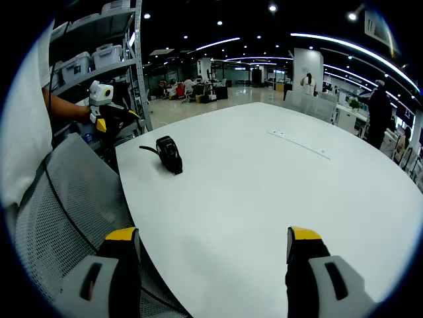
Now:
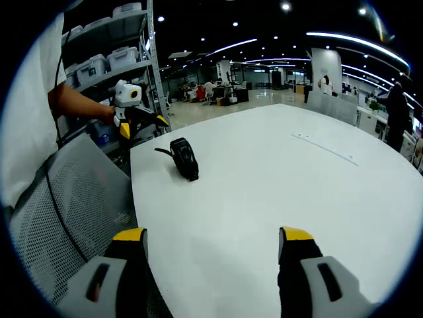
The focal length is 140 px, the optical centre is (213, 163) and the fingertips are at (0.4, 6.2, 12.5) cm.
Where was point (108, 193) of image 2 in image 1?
[100, 189]
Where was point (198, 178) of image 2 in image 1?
[182, 172]
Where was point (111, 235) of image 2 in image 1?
[105, 231]
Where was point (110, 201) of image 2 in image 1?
[102, 197]
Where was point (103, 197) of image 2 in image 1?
[95, 193]
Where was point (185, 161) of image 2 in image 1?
[170, 157]
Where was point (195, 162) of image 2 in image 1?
[179, 158]
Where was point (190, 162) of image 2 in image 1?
[175, 158]
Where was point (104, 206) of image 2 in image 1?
[97, 202]
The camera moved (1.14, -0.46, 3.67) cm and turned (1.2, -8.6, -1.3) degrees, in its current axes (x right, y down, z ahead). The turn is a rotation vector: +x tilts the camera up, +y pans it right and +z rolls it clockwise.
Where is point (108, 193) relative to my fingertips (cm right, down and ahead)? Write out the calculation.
Same point in image 1: (100, 189)
Lens distortion: too large to triangulate
Depth: about 24.4 cm
Right of the camera: about -23.5 cm
Down from the camera: about 6.5 cm
From the fingertips = (right, down, depth) - fingertips = (-23.5, 6.5, 24.4) - (0.4, 6.2, 12.5) = (-23.9, 0.3, 11.9) cm
Between the fingers? no
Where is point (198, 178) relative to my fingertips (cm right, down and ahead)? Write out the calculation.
Same point in image 1: (182, 172)
Lens distortion: small
Without the rotation = (182, 172) rotated by (-1.2, 8.6, 1.3) degrees = (203, 174)
Disparity in x = 203 - 198 = 5 px, too small to triangulate
Depth: about 33.5 cm
Right of the camera: about -3.6 cm
Down from the camera: about 3.4 cm
From the fingertips = (right, down, depth) - fingertips = (-3.6, 3.4, 33.5) - (0.4, 6.2, 12.5) = (-4.0, -2.8, 21.0) cm
Between the fingers? no
